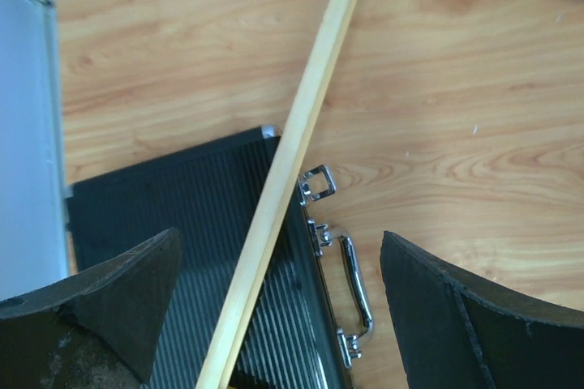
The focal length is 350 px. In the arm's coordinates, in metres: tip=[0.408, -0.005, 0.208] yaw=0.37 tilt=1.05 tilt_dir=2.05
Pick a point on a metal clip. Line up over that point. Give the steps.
Metal clip: pixel (307, 196)
Spot straight below the gripper: (309, 244)
Error right in the image ≈ -0.003 m
Error up in the image ≈ 0.040 m
Image right, in the arm's axes = (cos(yaw), sin(yaw)) = (cos(0.37), sin(0.37)) = (0.932, 0.362)
Image up, in the arm's axes = (-sin(yaw), cos(yaw)) = (-0.362, 0.932)
Move = error right * image right + error up * image up = -0.003 * (0.932, 0.362) + 0.040 * (-0.362, 0.932) = (-0.017, 0.036) m
Target = tip + move = (0.408, -0.005) + (-0.017, 0.036) = (0.391, 0.031) m
Distance to move = sqrt((-0.017)^2 + 0.036^2) = 0.040 m
Lined up before moving (within 0.02 m)? 0.040 >= 0.02, so no
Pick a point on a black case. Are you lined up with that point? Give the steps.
Black case: pixel (191, 190)
Spot straight below the gripper: (309, 244)
Error right in the image ≈ -0.096 m
Error up in the image ≈ 0.043 m
Image right, in the arm's axes = (cos(yaw), sin(yaw)) = (cos(0.37), sin(0.37)) = (0.932, 0.362)
Image up, in the arm's axes = (-sin(yaw), cos(yaw)) = (-0.362, 0.932)
Move = error right * image right + error up * image up = -0.096 * (0.932, 0.362) + 0.043 * (-0.362, 0.932) = (-0.105, 0.005) m
Target = tip + move = (0.408, -0.005) + (-0.105, 0.005) = (0.303, 0.000) m
Distance to move = sqrt((-0.105)^2 + 0.005^2) = 0.105 m
Lined up (within 0.02 m)? 0.105 >= 0.02, so no
